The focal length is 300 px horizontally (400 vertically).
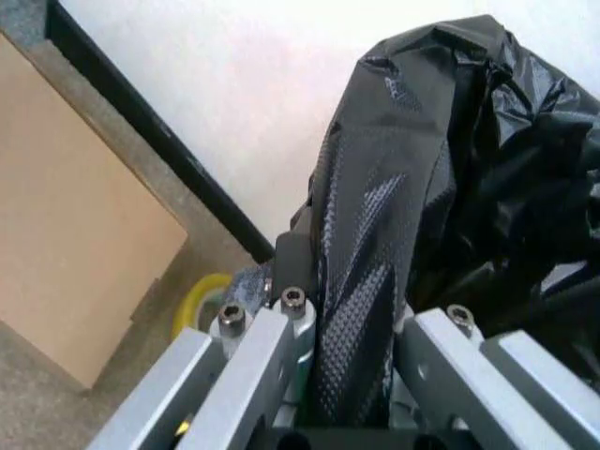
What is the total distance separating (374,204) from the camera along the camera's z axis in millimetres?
93

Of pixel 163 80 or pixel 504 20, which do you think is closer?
pixel 504 20

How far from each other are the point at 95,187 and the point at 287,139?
23.3 cm

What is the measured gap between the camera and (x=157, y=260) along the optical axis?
378 mm

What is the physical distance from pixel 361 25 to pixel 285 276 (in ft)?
0.880

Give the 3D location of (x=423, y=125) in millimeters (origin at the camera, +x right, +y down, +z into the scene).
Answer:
(43, -26, 103)

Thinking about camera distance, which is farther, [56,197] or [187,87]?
[187,87]

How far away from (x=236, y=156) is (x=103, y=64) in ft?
0.695

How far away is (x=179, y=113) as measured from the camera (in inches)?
17.09

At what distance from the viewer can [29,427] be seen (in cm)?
30.3

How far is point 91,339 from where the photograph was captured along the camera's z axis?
1.011 feet

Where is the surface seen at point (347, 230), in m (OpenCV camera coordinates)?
(0.015, 0.001, 0.093)

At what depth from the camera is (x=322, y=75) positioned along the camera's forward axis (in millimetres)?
341

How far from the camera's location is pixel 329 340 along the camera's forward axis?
0.087m

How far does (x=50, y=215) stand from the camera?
1.026 feet

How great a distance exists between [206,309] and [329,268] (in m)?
0.395

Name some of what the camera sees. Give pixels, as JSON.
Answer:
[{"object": "black film", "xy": [375, 244]}]

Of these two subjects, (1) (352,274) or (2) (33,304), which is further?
(2) (33,304)
